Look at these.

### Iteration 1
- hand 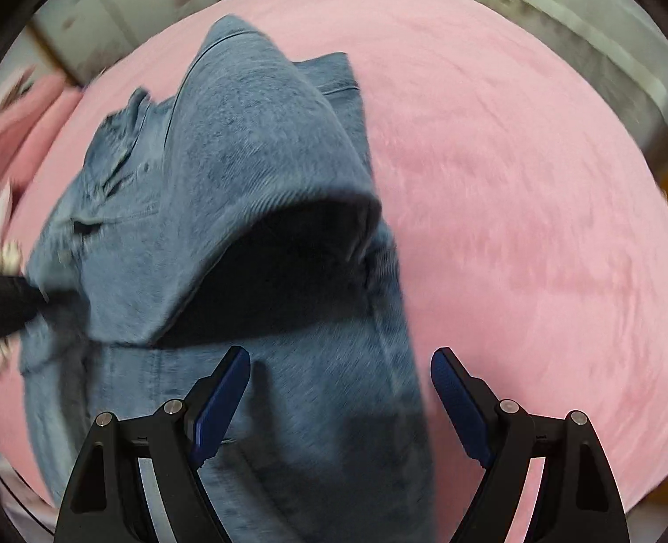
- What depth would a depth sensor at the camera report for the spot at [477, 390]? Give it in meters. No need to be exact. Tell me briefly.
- It's about 0.08 metres away.

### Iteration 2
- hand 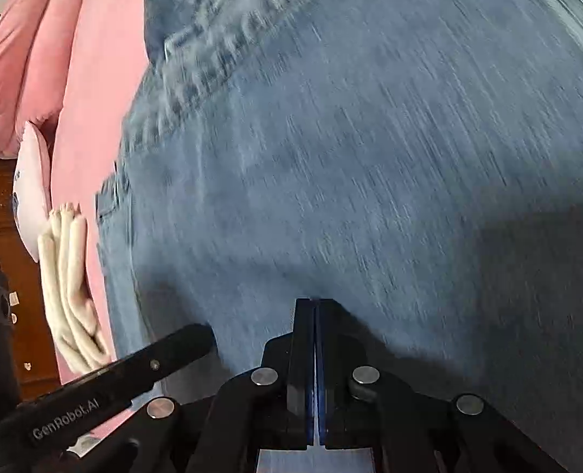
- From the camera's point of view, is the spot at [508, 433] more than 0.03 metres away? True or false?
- True
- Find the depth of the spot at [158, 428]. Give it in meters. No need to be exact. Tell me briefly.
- Estimated at 0.06 metres.
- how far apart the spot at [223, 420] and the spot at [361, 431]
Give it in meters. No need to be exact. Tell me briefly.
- About 0.03 metres, straight-line.
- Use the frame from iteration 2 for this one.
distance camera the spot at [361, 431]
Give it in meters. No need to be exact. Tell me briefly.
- Around 0.07 metres.
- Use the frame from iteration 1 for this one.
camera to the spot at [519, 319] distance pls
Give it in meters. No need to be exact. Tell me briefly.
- It's 0.12 metres away.
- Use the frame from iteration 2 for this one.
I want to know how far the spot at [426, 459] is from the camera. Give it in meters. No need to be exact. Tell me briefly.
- Looks like 0.05 metres.
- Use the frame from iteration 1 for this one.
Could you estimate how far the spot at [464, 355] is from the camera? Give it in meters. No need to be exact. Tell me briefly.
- The camera is 0.12 metres from the spot at [464, 355].
